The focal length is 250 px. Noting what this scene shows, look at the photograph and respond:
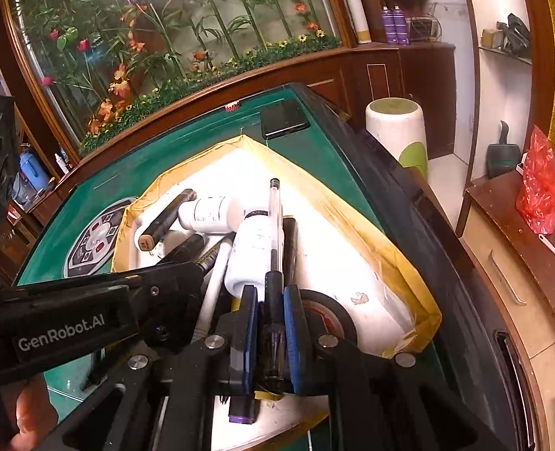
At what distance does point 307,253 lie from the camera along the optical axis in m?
0.190

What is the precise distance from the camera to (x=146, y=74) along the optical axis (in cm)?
106.7

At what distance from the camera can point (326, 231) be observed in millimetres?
192

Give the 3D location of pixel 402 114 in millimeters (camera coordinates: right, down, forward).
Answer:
(526, -459, 882)

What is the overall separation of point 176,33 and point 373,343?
147.9cm

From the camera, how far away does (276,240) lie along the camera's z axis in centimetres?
15.3

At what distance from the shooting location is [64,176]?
1.232 meters

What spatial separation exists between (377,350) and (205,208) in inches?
7.09

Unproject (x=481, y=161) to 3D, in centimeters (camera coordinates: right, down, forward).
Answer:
(100.1, -31.3, 89.6)

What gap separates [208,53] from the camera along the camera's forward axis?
1073 mm

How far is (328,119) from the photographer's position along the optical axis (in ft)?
1.177

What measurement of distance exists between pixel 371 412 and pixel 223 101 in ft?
4.429

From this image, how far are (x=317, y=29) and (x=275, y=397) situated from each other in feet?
4.724

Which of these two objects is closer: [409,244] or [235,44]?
[409,244]

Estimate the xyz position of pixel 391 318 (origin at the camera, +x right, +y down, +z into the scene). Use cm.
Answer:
(6.6, 5.3, 12.8)

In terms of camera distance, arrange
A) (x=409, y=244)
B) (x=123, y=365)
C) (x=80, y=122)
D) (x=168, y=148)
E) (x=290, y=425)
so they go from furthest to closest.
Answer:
(x=80, y=122) → (x=168, y=148) → (x=409, y=244) → (x=290, y=425) → (x=123, y=365)

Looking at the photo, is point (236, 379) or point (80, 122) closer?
point (236, 379)

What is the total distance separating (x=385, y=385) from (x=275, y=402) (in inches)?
3.36

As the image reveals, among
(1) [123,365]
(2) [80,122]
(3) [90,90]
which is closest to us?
(1) [123,365]

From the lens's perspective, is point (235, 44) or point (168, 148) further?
point (235, 44)

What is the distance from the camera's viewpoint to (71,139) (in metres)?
1.172

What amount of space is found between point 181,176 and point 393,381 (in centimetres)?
30.3

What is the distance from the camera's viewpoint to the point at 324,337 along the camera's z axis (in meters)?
0.080
